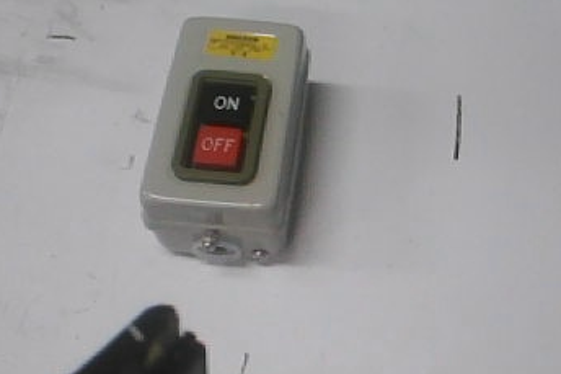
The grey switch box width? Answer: 6.1 cm
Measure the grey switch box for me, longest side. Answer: 10.5 cm
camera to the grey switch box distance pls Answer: 32.4 cm
